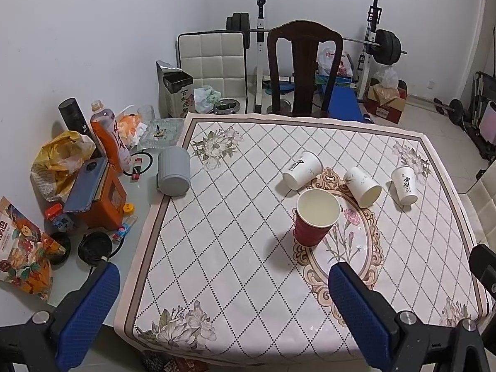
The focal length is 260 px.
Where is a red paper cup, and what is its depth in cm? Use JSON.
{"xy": [318, 208], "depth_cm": 46.3}
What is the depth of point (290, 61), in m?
2.248
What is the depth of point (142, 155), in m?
0.760
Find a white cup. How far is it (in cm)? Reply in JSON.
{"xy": [364, 187], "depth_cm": 53.7}
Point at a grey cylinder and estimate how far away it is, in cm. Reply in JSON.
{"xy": [173, 182], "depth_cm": 60.0}
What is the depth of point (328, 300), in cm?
44.0
